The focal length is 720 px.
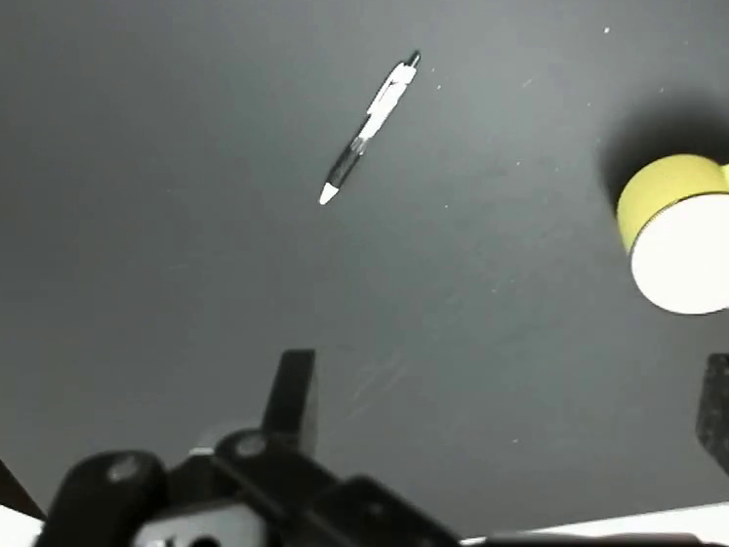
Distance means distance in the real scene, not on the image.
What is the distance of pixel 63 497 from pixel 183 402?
2.102 ft

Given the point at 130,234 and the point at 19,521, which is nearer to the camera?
the point at 130,234

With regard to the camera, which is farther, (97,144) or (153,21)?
(97,144)

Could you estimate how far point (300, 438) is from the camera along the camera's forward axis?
127 millimetres

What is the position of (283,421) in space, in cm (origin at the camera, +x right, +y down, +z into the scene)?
(-1.4, 2.6, 12.6)

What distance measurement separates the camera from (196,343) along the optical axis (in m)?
0.68

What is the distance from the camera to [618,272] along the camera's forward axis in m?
0.59

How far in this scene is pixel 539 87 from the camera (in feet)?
1.71

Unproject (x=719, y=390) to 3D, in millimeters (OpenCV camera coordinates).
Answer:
(76, 25, 151)

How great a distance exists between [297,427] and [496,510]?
2.204 feet

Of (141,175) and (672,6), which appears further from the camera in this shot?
(141,175)

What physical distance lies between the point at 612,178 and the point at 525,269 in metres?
0.10

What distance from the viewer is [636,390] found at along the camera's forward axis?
64.3 cm

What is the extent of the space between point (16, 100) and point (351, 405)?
1.286 feet

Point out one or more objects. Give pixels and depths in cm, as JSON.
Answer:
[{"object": "mug", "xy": [693, 223], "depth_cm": 46.1}]

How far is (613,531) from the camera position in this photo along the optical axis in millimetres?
737

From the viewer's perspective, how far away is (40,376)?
0.72 metres

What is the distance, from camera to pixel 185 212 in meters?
0.61
